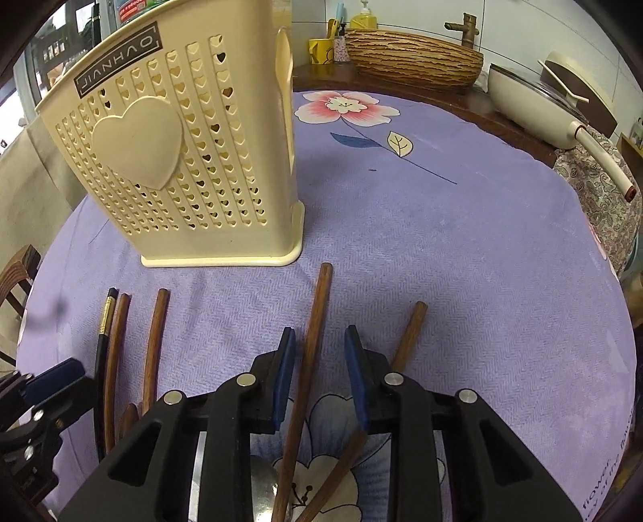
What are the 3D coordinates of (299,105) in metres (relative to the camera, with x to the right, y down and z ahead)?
(-0.034, -0.252, 0.315)

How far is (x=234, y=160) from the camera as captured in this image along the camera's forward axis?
0.093m

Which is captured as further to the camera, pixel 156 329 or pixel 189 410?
pixel 156 329

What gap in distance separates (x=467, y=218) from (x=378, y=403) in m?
0.168

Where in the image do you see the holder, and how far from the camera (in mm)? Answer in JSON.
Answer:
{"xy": [181, 141], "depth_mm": 80}

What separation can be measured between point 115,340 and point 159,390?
0.053 meters

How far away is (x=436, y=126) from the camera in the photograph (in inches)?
10.94

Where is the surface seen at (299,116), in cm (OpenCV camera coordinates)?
(-3.0, -21.1, 29.0)

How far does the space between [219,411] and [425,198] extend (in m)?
0.202

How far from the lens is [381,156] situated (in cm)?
22.6

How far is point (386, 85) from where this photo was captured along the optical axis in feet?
1.415

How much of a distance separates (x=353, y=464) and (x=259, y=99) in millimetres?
160

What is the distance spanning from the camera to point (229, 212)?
0.123 metres

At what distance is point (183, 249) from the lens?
147 mm

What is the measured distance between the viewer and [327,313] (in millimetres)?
137

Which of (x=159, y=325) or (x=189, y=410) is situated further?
(x=159, y=325)

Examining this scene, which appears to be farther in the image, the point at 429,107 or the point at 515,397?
the point at 429,107

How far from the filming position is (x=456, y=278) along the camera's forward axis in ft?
0.471
